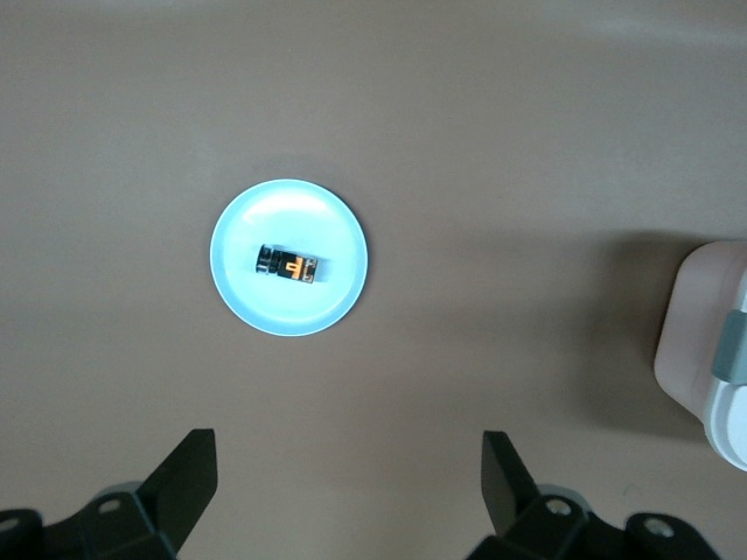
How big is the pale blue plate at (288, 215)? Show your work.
Real size ≈ 18.7 cm
Edge pixels: (210, 257), (367, 257)
Size in pixels = 367 - 210 = 157 px
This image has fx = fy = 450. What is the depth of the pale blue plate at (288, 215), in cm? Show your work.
Depth = focal length · real size / size in pixels = 450 · 18.7 / 157 = 53.6 cm
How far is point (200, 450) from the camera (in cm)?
13.8
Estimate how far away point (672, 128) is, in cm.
51.4
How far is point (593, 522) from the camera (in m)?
0.103
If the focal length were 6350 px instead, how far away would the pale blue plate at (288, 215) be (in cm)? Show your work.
Depth = focal length · real size / size in pixels = 6350 · 18.7 / 157 = 756.3 cm
